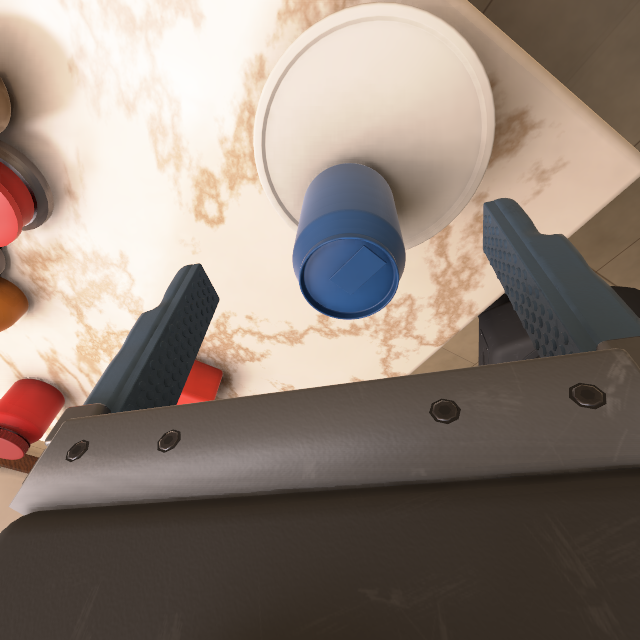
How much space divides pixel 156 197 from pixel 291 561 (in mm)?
341

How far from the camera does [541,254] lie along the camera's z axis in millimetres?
103

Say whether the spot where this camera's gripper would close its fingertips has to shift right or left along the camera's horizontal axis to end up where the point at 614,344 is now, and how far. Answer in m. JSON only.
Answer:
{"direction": "right", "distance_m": 0.052}

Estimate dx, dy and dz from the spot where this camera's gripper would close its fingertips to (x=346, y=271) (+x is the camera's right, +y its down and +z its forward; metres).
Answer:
(0.005, 0.003, 0.022)

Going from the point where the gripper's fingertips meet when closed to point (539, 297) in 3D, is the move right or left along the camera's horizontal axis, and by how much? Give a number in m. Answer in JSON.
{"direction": "right", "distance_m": 0.049}

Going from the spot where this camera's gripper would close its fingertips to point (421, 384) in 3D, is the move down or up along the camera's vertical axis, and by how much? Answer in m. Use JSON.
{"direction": "down", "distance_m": 0.037}

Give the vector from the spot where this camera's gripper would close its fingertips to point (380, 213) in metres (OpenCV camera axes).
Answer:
(0.021, -0.023, 0.022)

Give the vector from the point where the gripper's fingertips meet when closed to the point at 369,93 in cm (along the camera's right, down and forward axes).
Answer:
(2.0, -9.7, 5.3)

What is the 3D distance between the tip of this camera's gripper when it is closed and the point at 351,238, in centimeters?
1.4

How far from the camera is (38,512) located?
69mm

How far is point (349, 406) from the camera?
0.219ft

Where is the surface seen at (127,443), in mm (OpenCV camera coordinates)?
(-38, 24, 74)

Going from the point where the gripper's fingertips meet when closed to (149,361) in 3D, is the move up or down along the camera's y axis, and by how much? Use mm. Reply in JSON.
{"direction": "down", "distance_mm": 38}

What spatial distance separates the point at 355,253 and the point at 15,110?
30.5 cm

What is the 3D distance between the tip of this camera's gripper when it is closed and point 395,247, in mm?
35

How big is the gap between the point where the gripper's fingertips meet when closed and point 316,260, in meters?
0.02

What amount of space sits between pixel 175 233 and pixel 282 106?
18.3 centimetres

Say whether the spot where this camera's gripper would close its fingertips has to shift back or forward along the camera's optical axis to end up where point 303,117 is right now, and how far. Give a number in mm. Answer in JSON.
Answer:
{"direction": "forward", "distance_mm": 63}

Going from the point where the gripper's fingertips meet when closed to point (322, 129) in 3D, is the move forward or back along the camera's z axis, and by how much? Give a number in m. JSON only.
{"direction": "forward", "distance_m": 0.066}

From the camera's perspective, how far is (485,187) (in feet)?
1.01
